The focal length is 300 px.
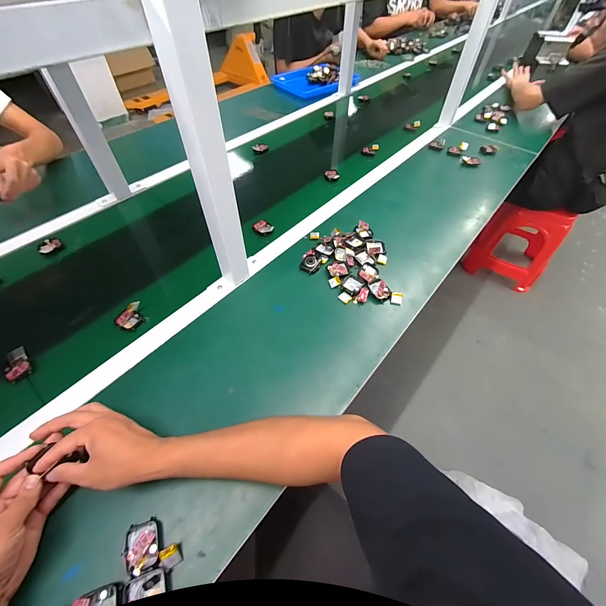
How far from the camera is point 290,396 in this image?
48.3 centimetres

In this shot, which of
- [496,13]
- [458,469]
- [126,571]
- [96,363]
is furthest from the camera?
[496,13]

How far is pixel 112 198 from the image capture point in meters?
0.74

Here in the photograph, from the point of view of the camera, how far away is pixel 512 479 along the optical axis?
0.99 metres

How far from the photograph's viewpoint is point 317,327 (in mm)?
533

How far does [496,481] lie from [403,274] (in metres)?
0.89

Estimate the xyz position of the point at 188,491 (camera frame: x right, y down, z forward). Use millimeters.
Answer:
(-145, 238, 374)

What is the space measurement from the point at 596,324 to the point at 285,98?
160.2 centimetres

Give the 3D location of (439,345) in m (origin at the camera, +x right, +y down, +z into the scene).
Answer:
(0.614, 0.194, 1.335)

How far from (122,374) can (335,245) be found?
1.499 feet

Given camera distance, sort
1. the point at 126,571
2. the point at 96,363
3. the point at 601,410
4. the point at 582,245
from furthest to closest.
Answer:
the point at 582,245 → the point at 601,410 → the point at 96,363 → the point at 126,571

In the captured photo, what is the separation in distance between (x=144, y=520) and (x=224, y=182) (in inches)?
17.58

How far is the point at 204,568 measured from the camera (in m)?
0.33

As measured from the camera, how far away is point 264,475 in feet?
1.09

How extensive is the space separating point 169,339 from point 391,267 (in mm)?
441

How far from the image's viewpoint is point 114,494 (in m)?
0.37

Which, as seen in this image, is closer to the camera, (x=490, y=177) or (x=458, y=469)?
(x=490, y=177)

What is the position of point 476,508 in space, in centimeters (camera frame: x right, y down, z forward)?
(14.6, 17.3, 24.9)

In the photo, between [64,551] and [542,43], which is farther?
[542,43]

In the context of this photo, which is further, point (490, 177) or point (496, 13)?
point (496, 13)

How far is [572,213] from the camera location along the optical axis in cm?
115.8

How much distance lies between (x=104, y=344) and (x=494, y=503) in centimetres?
113.3

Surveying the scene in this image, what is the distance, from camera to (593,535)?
88.5cm
